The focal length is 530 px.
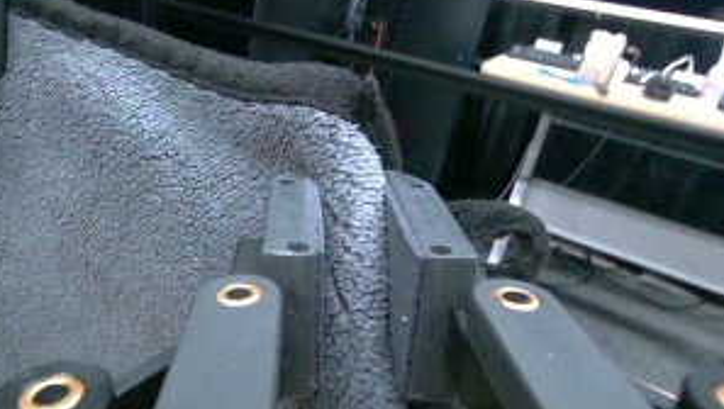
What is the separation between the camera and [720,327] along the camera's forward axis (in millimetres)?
1802

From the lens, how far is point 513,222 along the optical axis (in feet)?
0.33

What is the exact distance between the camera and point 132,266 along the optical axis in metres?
0.11

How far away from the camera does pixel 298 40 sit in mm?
1201

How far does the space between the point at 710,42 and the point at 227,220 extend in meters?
1.65

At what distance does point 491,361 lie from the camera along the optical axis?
0.06m

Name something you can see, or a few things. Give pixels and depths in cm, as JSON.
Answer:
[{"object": "towel", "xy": [91, 244], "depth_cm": 11.4}]

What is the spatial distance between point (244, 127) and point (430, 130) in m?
1.58

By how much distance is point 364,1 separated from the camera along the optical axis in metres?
1.99

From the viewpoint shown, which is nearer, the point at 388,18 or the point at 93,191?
the point at 93,191

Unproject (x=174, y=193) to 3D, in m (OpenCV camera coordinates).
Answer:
(-0.040, -0.002, 0.108)

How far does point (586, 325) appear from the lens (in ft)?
5.53

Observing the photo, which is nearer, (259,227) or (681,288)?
(259,227)

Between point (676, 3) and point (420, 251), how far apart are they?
1.59 m

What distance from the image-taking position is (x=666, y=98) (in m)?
1.16

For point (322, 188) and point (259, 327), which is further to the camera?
point (322, 188)

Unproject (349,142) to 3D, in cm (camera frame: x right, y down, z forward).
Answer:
(-0.3, -1.2, 10.1)

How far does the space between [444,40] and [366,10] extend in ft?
1.65
